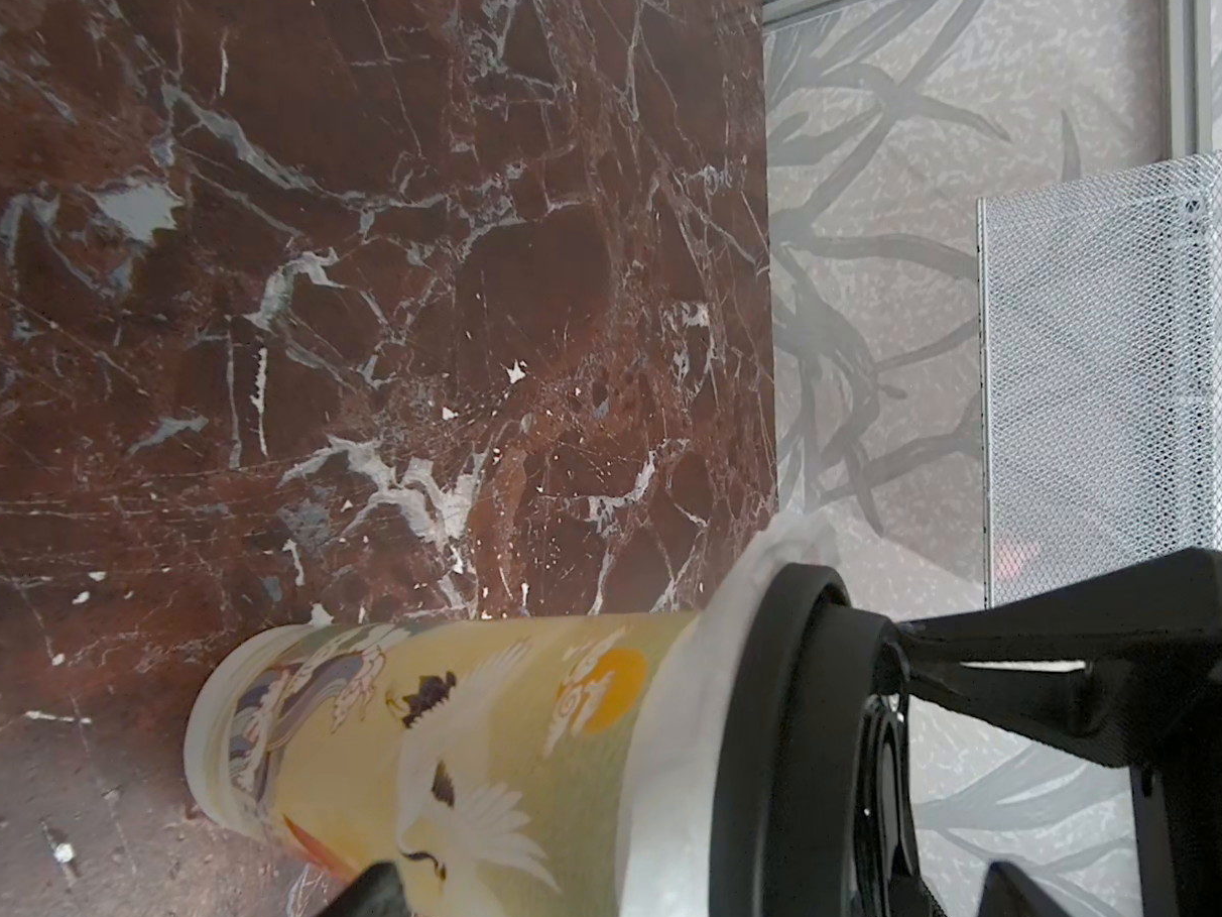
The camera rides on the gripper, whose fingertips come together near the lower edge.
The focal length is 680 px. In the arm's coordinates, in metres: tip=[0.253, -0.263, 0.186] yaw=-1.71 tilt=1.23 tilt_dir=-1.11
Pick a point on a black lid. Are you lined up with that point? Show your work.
Black lid: at (774, 746)
Where the gripper would land if lowered straight down: (37, 763)
Offset right in the image ~ 0.021 m
Offset up in the image ~ 0.014 m
Image right, in the arm's axes = (cos(yaw), sin(yaw)) = (cos(-1.71), sin(-1.71)) = (-0.139, -0.990)
Image up, in the arm's axes = (-sin(yaw), cos(yaw)) = (0.990, -0.139)
Move = offset right * image right + offset up * image up = 0.021 * (-0.139, -0.990) + 0.014 * (0.990, -0.139) = (0.011, -0.023) m
New position = tip + move = (0.253, -0.263) + (0.011, -0.023) = (0.264, -0.286) m
Length of the move = sqrt(0.011**2 + (-0.023)**2) = 0.025 m
Lined up (within 0.02 m)? 0.025 >= 0.02, so no
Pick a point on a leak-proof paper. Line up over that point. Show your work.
Leak-proof paper: at (674, 851)
Where the gripper would land if lowered straight down: (37, 763)
Offset right in the image ~ 0.010 m
Offset up in the image ~ 0.000 m
Image right, in the arm's axes = (cos(yaw), sin(yaw)) = (cos(-1.71), sin(-1.71)) = (-0.139, -0.990)
Image up, in the arm's axes = (-sin(yaw), cos(yaw)) = (0.990, -0.139)
Move = offset right * image right + offset up * image up = 0.010 * (-0.139, -0.990) + 0.000 * (0.990, -0.139) = (-0.001, -0.010) m
New position = tip + move = (0.253, -0.263) + (-0.001, -0.010) = (0.252, -0.273) m
Length of the move = sqrt((-0.001)**2 + (-0.010)**2) = 0.010 m
Lined up to begin with (within 0.02 m)? 0.010 < 0.02, so yes
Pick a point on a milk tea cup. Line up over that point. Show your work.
Milk tea cup: at (462, 746)
Where the gripper would land if lowered straight down: (37, 763)
Offset right in the image ~ 0.024 m
Offset up in the image ~ 0.008 m
Image right, in the arm's axes = (cos(yaw), sin(yaw)) = (cos(-1.71), sin(-1.71)) = (-0.139, -0.990)
Image up, in the arm's axes = (-sin(yaw), cos(yaw)) = (0.990, -0.139)
Move = offset right * image right + offset up * image up = 0.024 * (-0.139, -0.990) + 0.008 * (0.990, -0.139) = (0.005, -0.025) m
New position = tip + move = (0.253, -0.263) + (0.005, -0.025) = (0.258, -0.288) m
Length of the move = sqrt(0.005**2 + (-0.025)**2) = 0.025 m
Lined up to begin with (within 0.02 m)? 0.025 >= 0.02, so no
